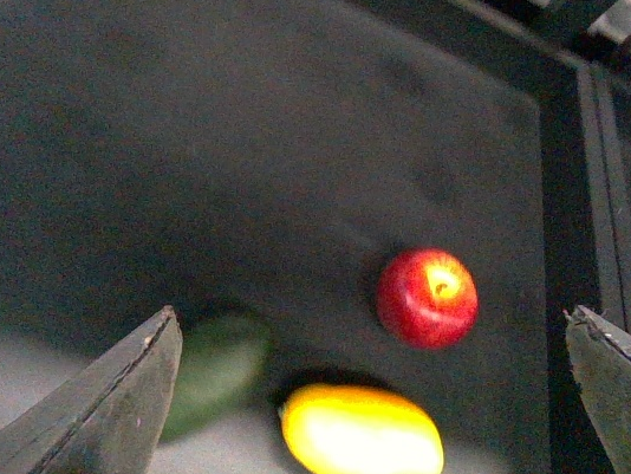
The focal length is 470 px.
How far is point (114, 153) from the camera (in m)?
0.40
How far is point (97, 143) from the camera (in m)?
0.40
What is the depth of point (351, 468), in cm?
31.6
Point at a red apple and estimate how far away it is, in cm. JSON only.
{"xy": [427, 297], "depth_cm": 38.2}
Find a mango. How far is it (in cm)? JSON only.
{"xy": [360, 436], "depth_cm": 32.3}
